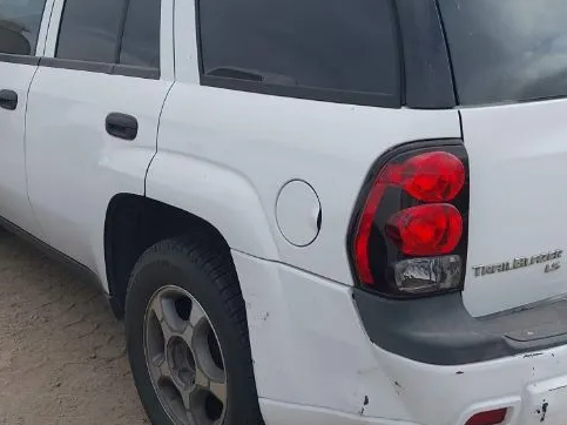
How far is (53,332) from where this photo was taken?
379 cm

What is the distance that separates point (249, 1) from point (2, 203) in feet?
6.46

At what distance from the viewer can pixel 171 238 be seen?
2.62m

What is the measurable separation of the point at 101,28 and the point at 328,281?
158 cm

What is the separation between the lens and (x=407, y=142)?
1914mm

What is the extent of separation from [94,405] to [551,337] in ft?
6.30

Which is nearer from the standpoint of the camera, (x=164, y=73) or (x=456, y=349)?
(x=456, y=349)

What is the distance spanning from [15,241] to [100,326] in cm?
141

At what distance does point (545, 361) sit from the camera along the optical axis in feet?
6.41

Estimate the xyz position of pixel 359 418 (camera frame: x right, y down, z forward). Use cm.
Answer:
(20, 55, 211)

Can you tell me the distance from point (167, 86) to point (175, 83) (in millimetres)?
44

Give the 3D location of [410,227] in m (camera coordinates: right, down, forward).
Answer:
(0.31, 0.04, 1.92)

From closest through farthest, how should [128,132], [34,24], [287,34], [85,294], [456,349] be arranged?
[456,349], [287,34], [128,132], [34,24], [85,294]

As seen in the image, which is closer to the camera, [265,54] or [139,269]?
[265,54]

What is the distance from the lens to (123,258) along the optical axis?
301 cm

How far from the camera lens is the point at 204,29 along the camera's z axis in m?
2.53

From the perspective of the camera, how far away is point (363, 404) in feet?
6.83

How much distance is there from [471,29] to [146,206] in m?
1.31

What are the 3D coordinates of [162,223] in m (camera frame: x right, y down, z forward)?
(-0.43, 0.04, 2.84)

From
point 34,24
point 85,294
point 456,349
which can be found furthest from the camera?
point 85,294

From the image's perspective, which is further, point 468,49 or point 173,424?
point 173,424

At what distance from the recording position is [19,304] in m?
4.08

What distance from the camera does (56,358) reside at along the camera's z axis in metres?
3.55
